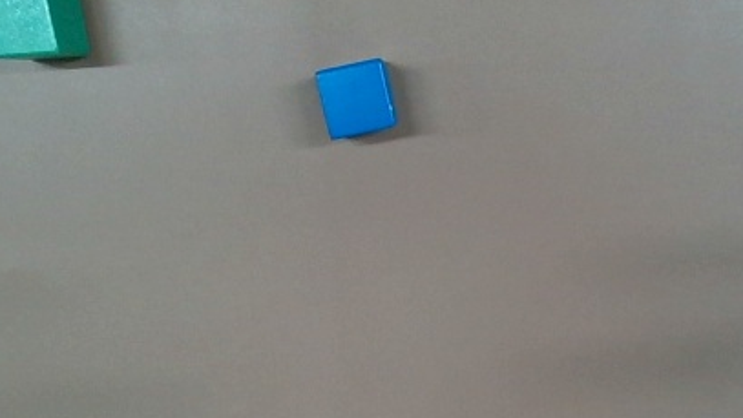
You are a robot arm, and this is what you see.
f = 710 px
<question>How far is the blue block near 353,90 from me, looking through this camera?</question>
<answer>20.3 inches</answer>
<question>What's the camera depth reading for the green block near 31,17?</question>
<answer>19.3 inches</answer>
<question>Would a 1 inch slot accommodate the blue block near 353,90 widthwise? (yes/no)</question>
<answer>no</answer>
